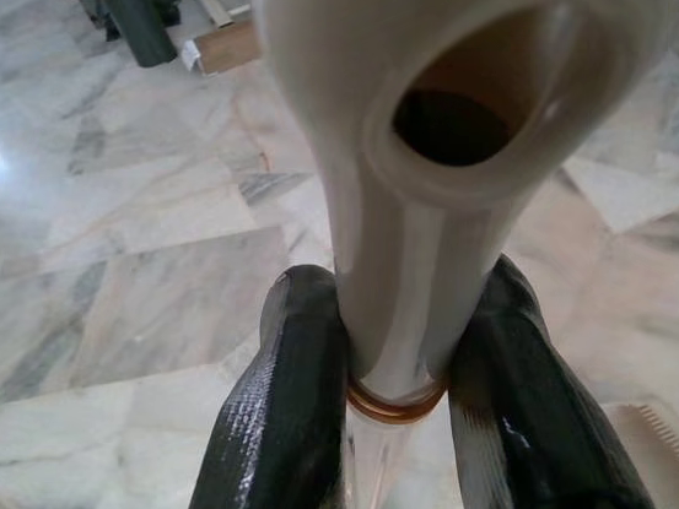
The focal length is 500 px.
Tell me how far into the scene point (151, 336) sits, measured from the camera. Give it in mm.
932
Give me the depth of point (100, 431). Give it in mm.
844
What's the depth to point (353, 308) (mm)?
73
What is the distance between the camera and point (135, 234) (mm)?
1090
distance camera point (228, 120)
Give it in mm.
1270
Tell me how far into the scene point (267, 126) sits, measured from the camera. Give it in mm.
1229
